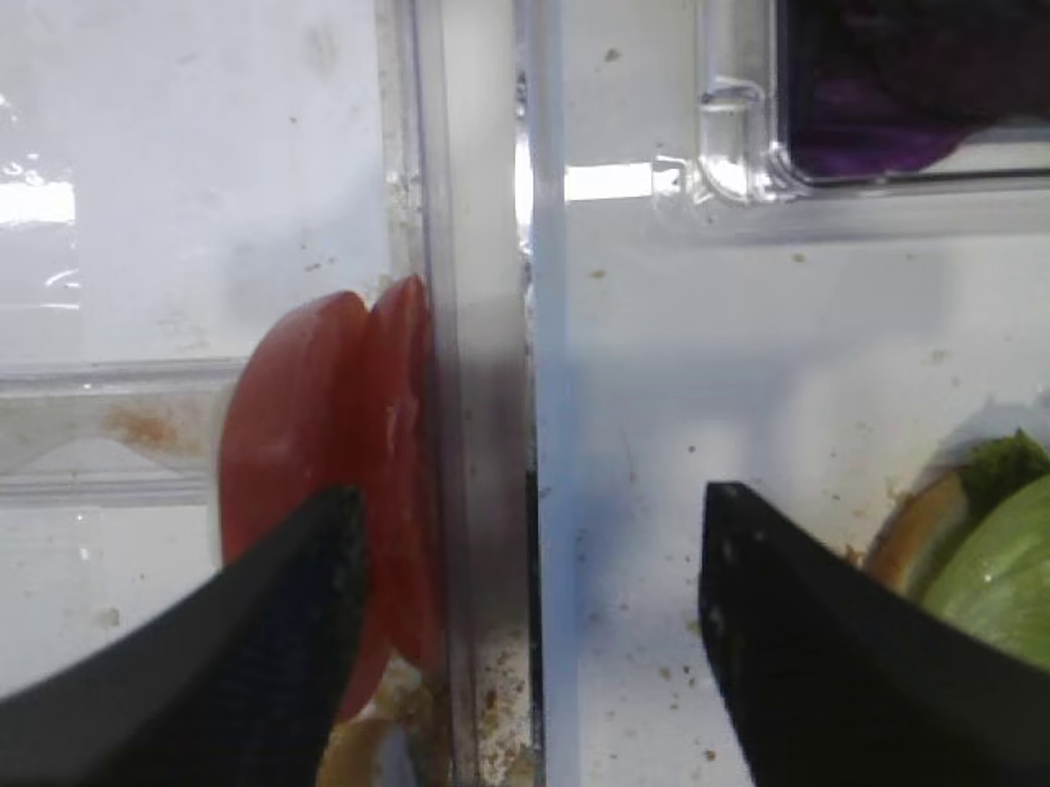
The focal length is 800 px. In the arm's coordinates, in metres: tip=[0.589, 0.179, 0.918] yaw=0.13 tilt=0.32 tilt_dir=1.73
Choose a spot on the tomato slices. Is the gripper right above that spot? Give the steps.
Tomato slices: at (337, 468)
Where the gripper would land: (531, 448)
Gap right in the picture ≈ -0.034 m
Gap up in the picture ≈ 0.007 m (measured parallel to the ground, though from here the point appears below the landing spot)
Picture right, in the arm's axes = (cos(yaw), sin(yaw)) = (cos(0.13), sin(0.13)) = (0.992, 0.130)
Picture up, in the arm's axes = (-sin(yaw), cos(yaw)) = (-0.130, 0.992)
Move = gap right × picture right + gap up × picture up = -0.034 × (0.992, 0.130) + 0.007 × (-0.130, 0.992) = (-0.035, 0.003) m
Goal = tip + move = (0.589, 0.179) + (-0.035, 0.003) = (0.554, 0.182) m
Length of the move = √((-0.035)² + 0.003²) = 0.035 m
Lined up (within 0.02 m)? 0.035 ≥ 0.02, so no
